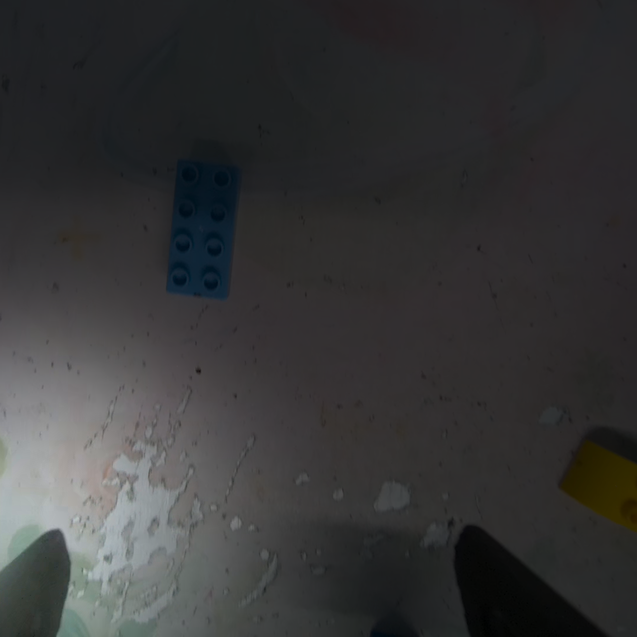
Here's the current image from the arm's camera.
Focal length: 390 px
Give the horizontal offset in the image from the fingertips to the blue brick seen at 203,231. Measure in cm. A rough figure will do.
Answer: left: 3
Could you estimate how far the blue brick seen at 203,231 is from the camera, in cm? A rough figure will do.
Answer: 20
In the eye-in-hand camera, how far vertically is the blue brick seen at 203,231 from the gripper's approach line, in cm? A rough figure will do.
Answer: up: 3
